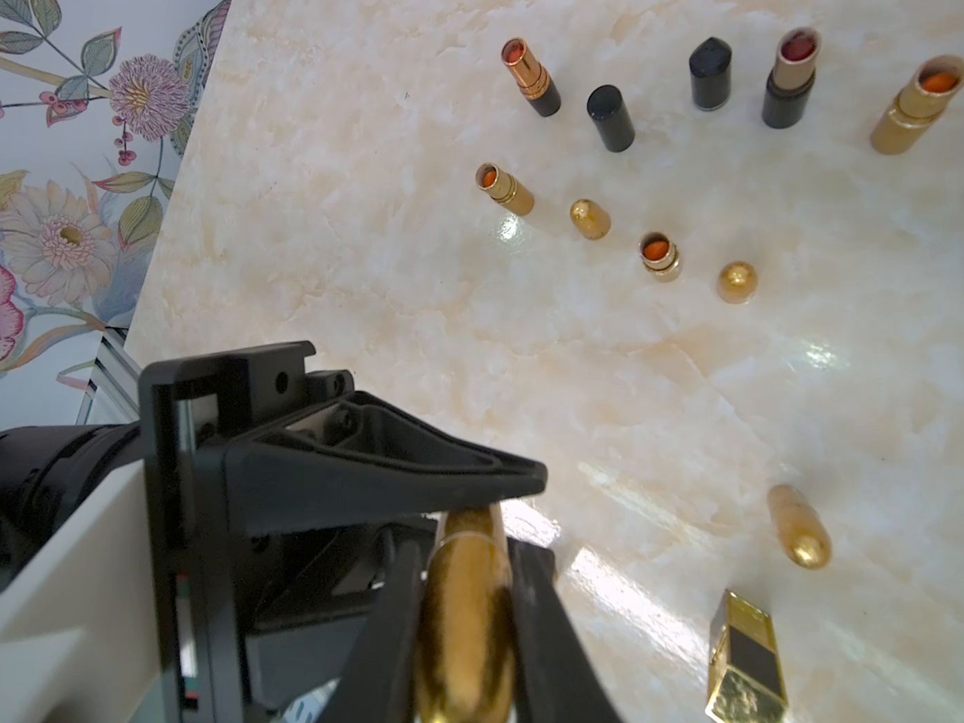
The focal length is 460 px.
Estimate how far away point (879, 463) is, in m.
0.228
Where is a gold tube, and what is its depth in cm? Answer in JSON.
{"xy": [464, 677], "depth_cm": 6.9}
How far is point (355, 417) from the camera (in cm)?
14.3
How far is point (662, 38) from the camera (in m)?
0.298
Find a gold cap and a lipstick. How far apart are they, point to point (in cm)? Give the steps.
Gold cap: at (588, 215), depth ≈ 27.6 cm
Lipstick: at (791, 80), depth ≈ 22.0 cm
Gap across the image ≈ 9.5 cm
Depth gap = 27.6 - 22.0 = 5.6 cm
Total distance = √(gap across the image² + depth gap²) = √(9.5² + 5.6²) = 11.0 cm
